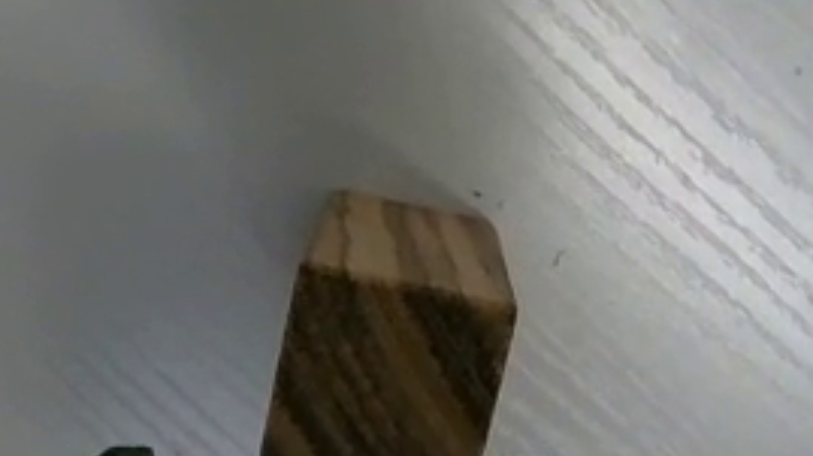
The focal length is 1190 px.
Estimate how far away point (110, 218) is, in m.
0.214
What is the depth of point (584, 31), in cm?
20.0
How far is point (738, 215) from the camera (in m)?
0.206
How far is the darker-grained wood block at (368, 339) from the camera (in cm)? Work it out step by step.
Physical size: about 2.8 cm
Opposite edges: (287, 322), (502, 369)
Size in the image = sqrt((502 - 287)^2 + (369 - 322)^2) = 220 px
Distance from the camera = focal length * physical size / size in the image = 1190 * 2.8 / 220 = 15.1 cm
